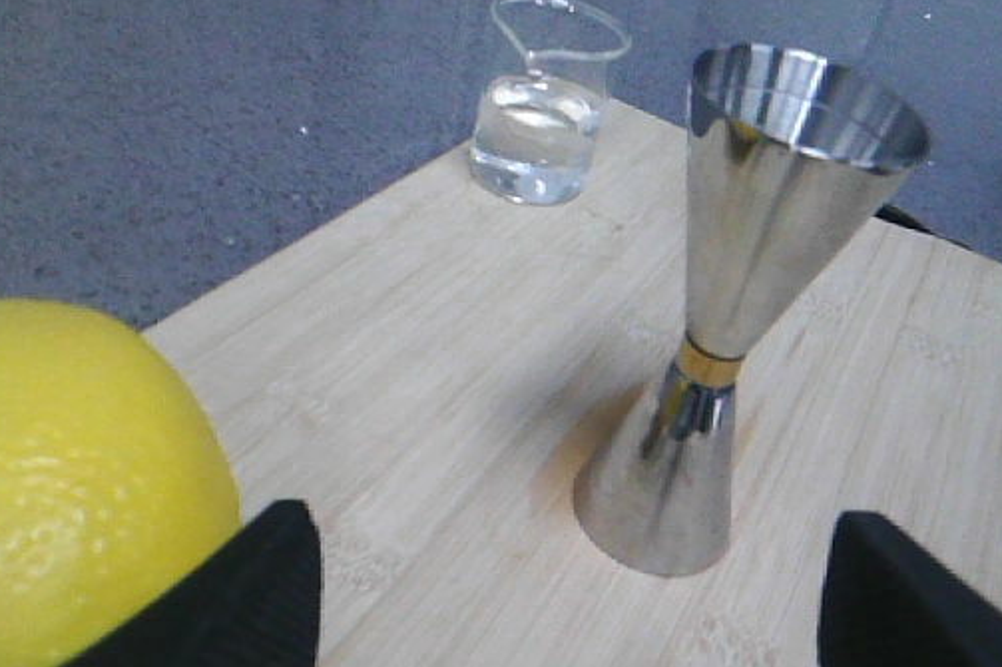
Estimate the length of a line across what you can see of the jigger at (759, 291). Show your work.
Real size ≈ 12.4 cm
Endpoints: (680, 576), (825, 59)
Size in the image = √((825 - 680)² + (576 - 59)²) = 537 px
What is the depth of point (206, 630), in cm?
8.1
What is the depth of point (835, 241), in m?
0.187
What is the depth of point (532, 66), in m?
0.329
